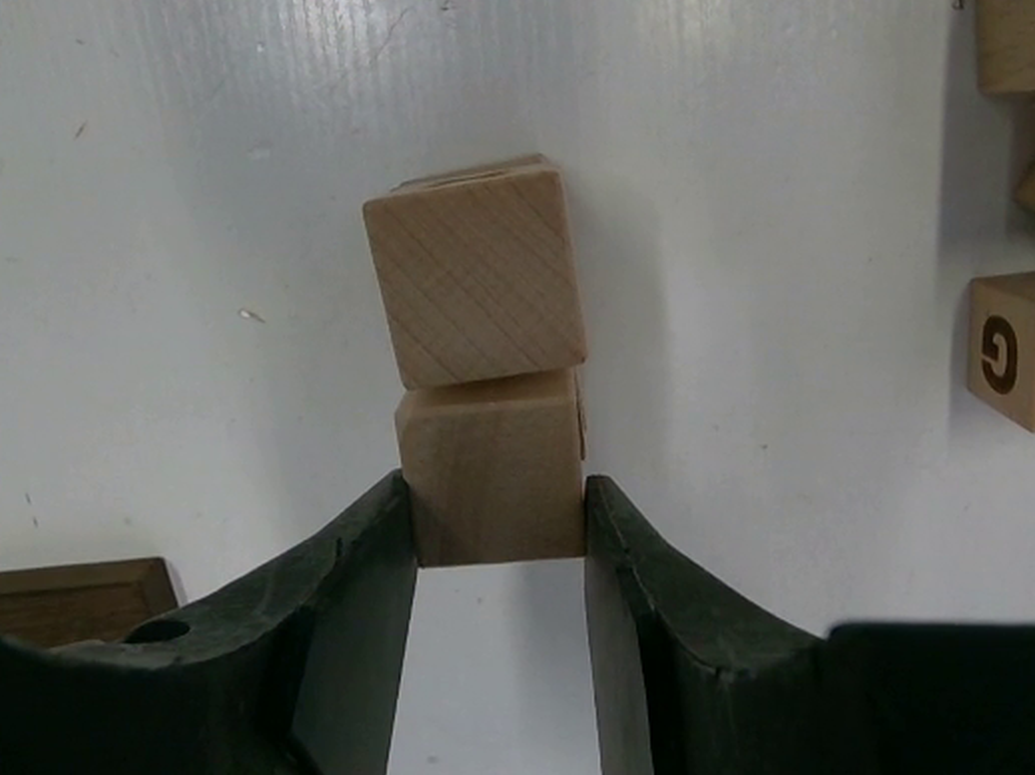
What's the grasp width for the light-tan wood block (cm)?
Answer: 3.0
